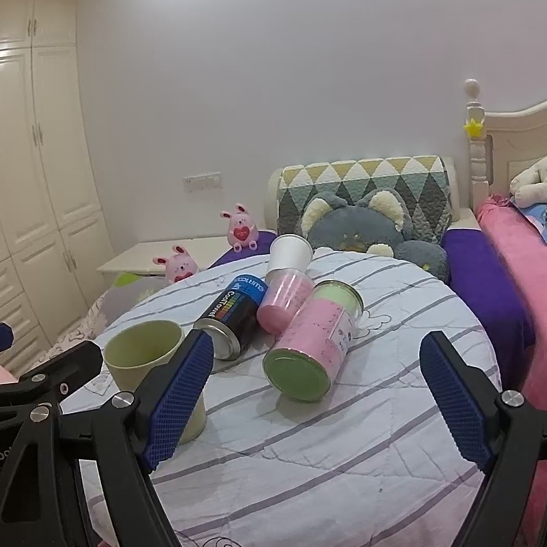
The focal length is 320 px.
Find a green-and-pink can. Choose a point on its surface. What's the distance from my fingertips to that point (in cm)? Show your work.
Where the fingertips would meet: pixel (318, 339), depth ≈ 12.9 cm
Green-and-pink can: pixel (304, 363), depth ≈ 25.4 cm
Forward = object depth - fingertip depth = 25.4 - 12.9 = 12.5 cm
Right of the fingertips ≈ -1.0 cm
Down from the fingertips ≈ 5.6 cm
Straight-line distance = sqrt(forward^2 + right^2 + down^2) = sqrt(12.5^2 + (-1.0)^2 + 5.6^2) = 13.7 cm
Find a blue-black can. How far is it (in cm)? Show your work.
Pixel: (229, 321)
Edges: (216, 299), (254, 333)
Span in pixels = sqrt((254 - 216)^2 + (333 - 299)^2) = 51 px
Real span ≈ 5.9 cm
Distance from the camera = focal length * real span / span in pixels = 320 * 5.9 / 51 = 37.0 cm
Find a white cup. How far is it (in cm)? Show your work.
Pixel: (292, 250)
Edges: (270, 256), (313, 251)
Span in pixels = sqrt((313 - 270)^2 + (256 - 251)^2) = 43 px
Real span ≈ 7.0 cm
Distance from the camera = focal length * real span / span in pixels = 320 * 7.0 / 43 = 52.1 cm
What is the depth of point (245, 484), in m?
0.193
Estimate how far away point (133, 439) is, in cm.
6.1
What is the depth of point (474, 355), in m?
0.287
